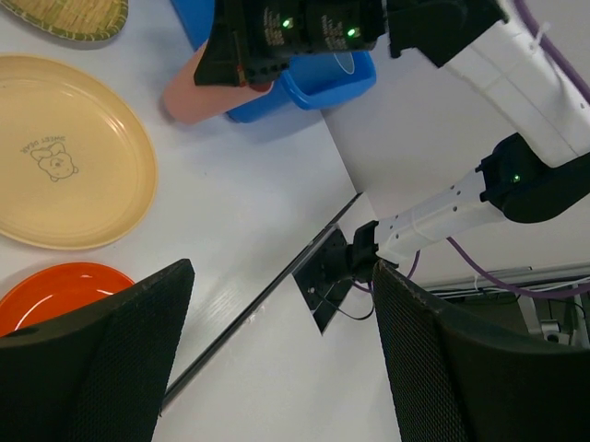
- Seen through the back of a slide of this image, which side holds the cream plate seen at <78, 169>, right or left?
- Right.
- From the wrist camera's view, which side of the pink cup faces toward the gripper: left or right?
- Right.
